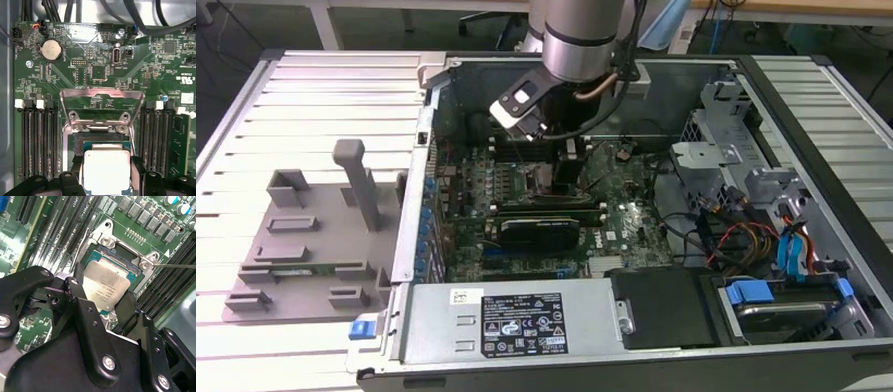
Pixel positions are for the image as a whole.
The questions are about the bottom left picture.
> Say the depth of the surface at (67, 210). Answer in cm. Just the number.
14.0
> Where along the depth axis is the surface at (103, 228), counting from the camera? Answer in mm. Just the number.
148
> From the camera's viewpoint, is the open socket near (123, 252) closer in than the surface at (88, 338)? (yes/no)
No
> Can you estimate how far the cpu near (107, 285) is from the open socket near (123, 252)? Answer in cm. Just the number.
4.1
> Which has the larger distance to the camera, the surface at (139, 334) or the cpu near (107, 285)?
cpu near (107, 285)
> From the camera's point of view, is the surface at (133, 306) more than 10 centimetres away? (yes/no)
Yes
